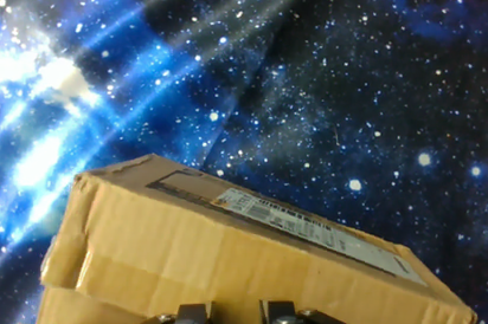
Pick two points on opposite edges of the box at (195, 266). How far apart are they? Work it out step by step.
Actual size ≈ 22.5 cm
Edge pixels: (43, 265), (428, 268)
Apparent size = √((428 − 43)² + (268 − 265)²) = 385 px
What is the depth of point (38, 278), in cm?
42.2
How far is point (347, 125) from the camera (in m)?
0.40
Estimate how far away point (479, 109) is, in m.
0.39
